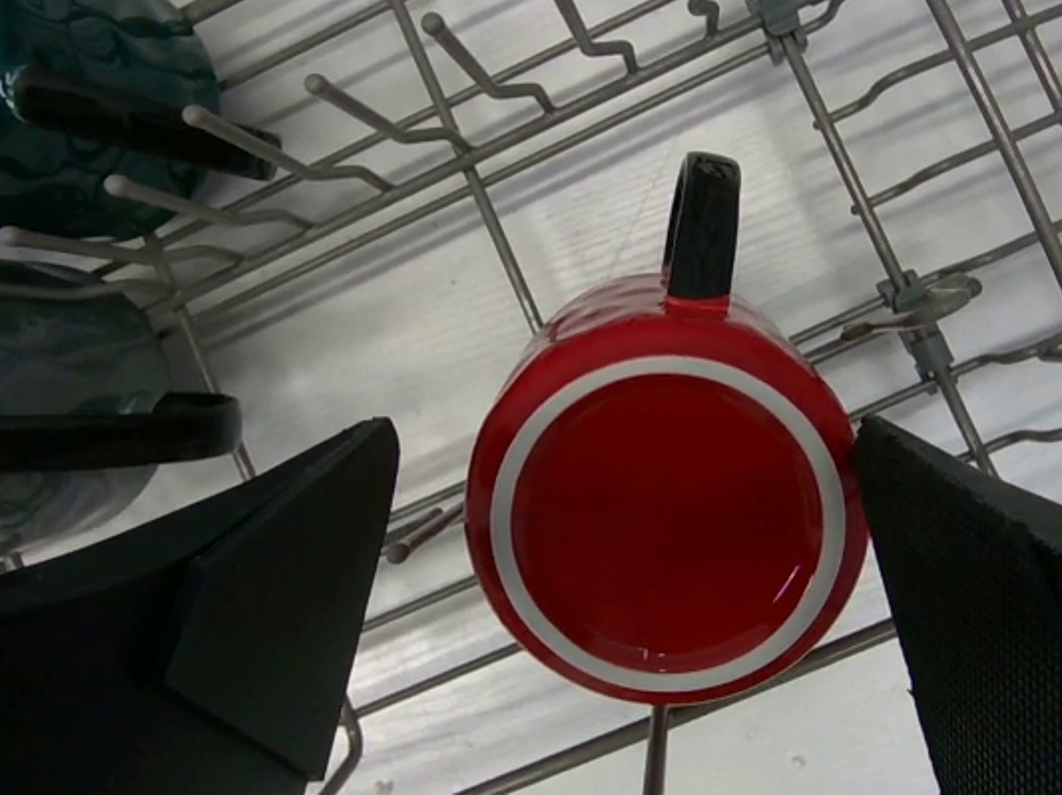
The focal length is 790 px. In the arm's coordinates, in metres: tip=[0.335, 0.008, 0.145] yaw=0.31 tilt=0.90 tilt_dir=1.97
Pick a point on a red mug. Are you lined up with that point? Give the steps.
Red mug: pixel (662, 527)
Spot straight below the gripper: (621, 421)
Offset right in the picture ≈ 0.008 m
Offset up in the picture ≈ -0.021 m
Picture right, in the arm's axes = (cos(yaw), sin(yaw)) = (cos(0.31), sin(0.31)) = (0.952, 0.305)
Picture up, in the arm's axes = (-sin(yaw), cos(yaw)) = (-0.305, 0.952)
Move = offset right × picture right + offset up × picture up = 0.008 × (0.952, 0.305) + (-0.021) × (-0.305, 0.952) = (0.014, -0.018) m
New position = tip + move = (0.335, 0.008) + (0.014, -0.018) = (0.349, -0.010) m
Length of the move = √(0.014² + (-0.018)²) = 0.023 m
Lined up (within 0.02 m)? 0.023 ≥ 0.02, so no
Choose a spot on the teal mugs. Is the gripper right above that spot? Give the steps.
Teal mugs: pixel (74, 60)
Spot straight below the gripper: (621, 421)
Offset right in the picture ≈ -0.139 m
Offset up in the picture ≈ 0.084 m
Picture right, in the arm's axes = (cos(yaw), sin(yaw)) = (cos(0.31), sin(0.31)) = (0.952, 0.305)
Picture up, in the arm's axes = (-sin(yaw), cos(yaw)) = (-0.305, 0.952)
Move = offset right × picture right + offset up × picture up = -0.139 × (0.952, 0.305) + 0.084 × (-0.305, 0.952) = (-0.158, 0.038) m
New position = tip + move = (0.335, 0.008) + (-0.158, 0.038) = (0.177, 0.046) m
Length of the move = √((-0.158)² + 0.038²) = 0.163 m
Lined up (within 0.02 m)? 0.163 ≥ 0.02, so no
